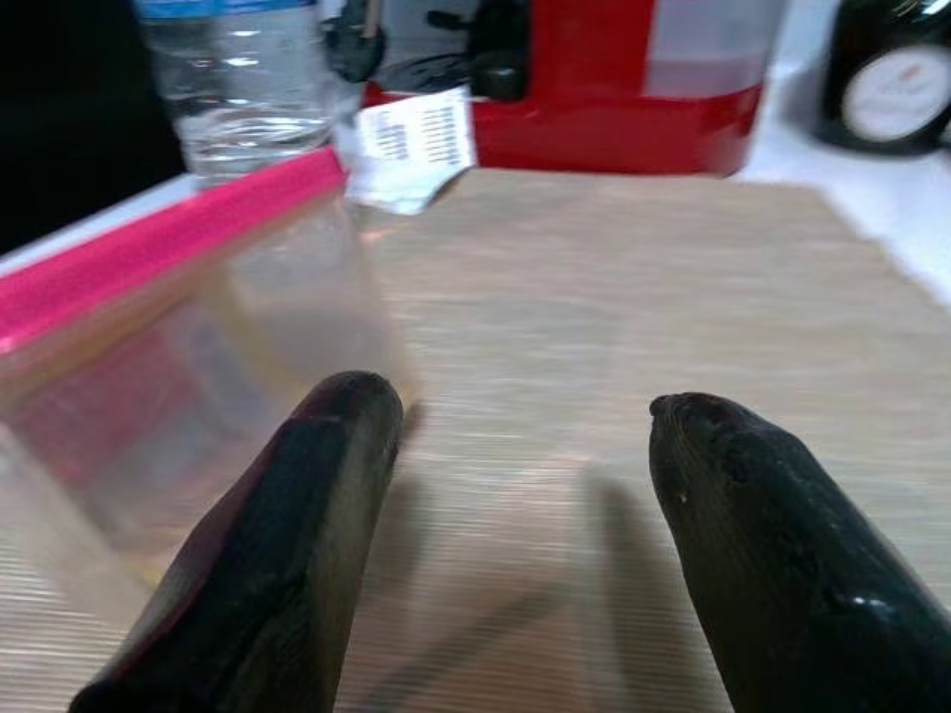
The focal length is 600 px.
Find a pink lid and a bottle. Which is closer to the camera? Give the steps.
Pink lid: at (45, 296), depth ≈ 9.4 cm
Bottle: at (242, 75), depth ≈ 20.9 cm
Comparison: 9.4 < 20.9
Answer: pink lid
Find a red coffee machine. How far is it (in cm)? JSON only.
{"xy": [656, 112], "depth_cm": 34.0}
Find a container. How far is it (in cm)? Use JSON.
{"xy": [146, 315], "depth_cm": 11.3}
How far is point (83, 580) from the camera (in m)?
0.133
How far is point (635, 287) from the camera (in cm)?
25.0
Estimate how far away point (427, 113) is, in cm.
36.4
